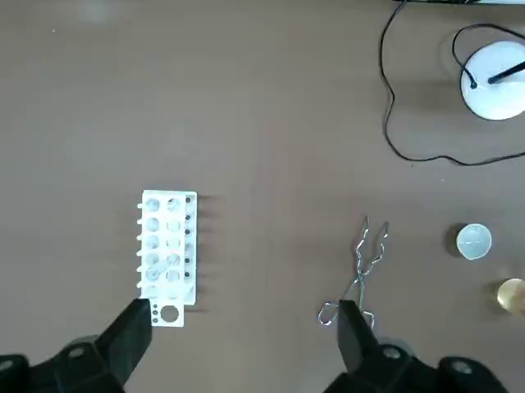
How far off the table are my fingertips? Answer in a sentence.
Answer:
The tool tip's height over the table is 45.2 cm.
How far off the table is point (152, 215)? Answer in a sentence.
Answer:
Measured up from the table, point (152, 215) is at 9.7 cm.
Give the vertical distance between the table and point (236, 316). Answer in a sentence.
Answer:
Measured up from the table, point (236, 316) is at 0.0 cm.
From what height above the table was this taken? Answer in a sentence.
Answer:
The camera is 60.3 cm above the table.
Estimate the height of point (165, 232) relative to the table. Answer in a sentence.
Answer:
Relative to the table, the height of point (165, 232) is 9.6 cm.
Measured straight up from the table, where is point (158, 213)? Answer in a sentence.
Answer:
Relative to the table, the height of point (158, 213) is 9.7 cm.
